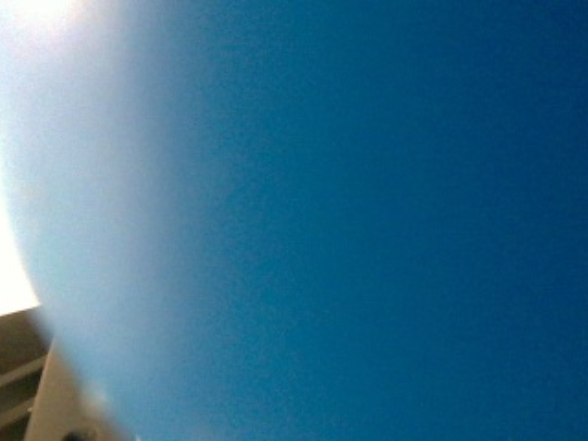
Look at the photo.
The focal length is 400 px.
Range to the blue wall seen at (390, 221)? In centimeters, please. Looks like 4.3 centimeters.
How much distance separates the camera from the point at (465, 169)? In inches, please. It's roughly 1.6 inches from the lens.
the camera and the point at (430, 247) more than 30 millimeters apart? Yes
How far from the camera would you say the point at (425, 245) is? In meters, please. Close to 0.043 meters.
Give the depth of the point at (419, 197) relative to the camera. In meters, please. Roughly 0.041 meters from the viewpoint.
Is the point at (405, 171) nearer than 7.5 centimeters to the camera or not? Yes
